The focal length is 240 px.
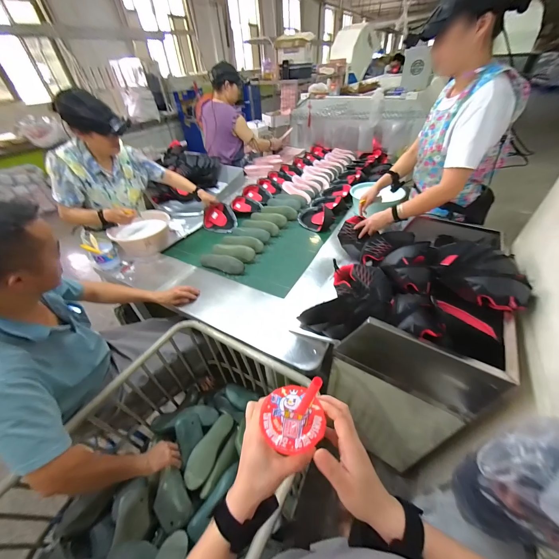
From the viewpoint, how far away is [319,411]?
34.2 cm

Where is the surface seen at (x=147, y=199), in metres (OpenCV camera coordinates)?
(-0.830, -0.503, 1.523)

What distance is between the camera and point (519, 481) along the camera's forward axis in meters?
0.44

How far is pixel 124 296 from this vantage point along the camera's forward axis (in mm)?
995

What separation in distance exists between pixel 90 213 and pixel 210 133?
1.21 m

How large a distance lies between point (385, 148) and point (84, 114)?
2.28m

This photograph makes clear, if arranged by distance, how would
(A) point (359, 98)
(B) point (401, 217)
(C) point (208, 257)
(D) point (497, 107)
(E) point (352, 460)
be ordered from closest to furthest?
1. (E) point (352, 460)
2. (D) point (497, 107)
3. (B) point (401, 217)
4. (C) point (208, 257)
5. (A) point (359, 98)

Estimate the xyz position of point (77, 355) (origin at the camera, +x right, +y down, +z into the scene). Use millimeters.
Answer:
(-613, 232, 738)

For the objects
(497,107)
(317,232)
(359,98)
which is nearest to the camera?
(497,107)

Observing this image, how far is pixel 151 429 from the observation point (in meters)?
0.93

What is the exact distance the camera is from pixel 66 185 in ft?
3.72

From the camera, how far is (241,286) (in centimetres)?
111.6

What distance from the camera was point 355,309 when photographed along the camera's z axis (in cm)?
73.5

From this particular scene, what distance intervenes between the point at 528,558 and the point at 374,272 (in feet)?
2.29

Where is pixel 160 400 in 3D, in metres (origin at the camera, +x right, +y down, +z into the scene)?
(-0.502, 0.510, 1.025)

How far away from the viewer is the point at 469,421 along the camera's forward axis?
0.66 meters

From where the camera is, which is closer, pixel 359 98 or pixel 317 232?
pixel 317 232

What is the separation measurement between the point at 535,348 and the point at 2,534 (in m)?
2.09

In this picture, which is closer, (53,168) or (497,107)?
(497,107)

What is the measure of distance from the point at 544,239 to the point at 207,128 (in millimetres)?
2210

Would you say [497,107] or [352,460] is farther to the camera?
[497,107]

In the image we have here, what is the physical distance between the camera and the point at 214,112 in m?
1.89

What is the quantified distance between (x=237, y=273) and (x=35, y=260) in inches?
28.31
